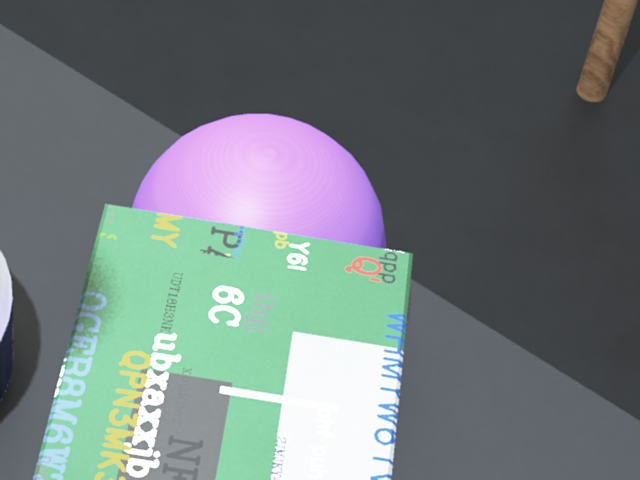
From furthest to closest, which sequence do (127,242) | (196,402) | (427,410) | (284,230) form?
(427,410), (284,230), (127,242), (196,402)

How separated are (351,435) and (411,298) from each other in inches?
9.12

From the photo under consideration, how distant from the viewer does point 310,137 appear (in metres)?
0.48

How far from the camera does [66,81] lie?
584 millimetres

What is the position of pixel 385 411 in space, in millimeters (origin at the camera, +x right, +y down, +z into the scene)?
(12, 31, 314)

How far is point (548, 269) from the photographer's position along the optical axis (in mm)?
1467

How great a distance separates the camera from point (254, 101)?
155.9 centimetres

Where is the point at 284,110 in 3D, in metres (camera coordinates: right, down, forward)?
(-0.032, -0.116, 1.556)

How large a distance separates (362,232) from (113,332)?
0.545ft

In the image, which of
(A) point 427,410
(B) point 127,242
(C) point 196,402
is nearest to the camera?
(C) point 196,402

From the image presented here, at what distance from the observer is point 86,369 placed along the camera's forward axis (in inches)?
12.28

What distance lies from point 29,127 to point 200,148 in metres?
0.11

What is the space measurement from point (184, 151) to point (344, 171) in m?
0.04

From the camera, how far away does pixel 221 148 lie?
47.2 cm

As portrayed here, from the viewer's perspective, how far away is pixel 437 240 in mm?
1474

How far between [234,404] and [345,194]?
170mm

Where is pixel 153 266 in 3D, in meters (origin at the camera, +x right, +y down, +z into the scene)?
(-0.032, 0.005, 0.330)

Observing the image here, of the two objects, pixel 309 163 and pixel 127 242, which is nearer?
pixel 127 242

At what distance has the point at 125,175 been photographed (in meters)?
0.56

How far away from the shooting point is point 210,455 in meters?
0.30

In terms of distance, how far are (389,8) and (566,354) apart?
42.7 centimetres

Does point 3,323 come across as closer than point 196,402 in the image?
No
